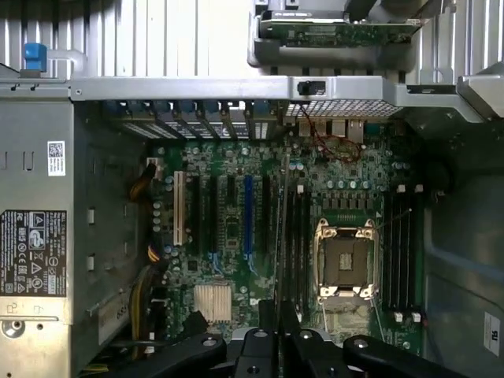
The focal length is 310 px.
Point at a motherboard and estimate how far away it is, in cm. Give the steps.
Location: (298, 220)
Edge pixels: (163, 246), (421, 238)
Apparent span = √((421 − 163)² + (246 − 238)²) = 258 px
True span ≈ 30.7 cm
Depth = focal length × true span / apparent span = 310 × 30.7 / 258 = 36.9 cm
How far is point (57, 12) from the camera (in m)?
0.392
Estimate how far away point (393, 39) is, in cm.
33.4
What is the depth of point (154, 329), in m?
0.361
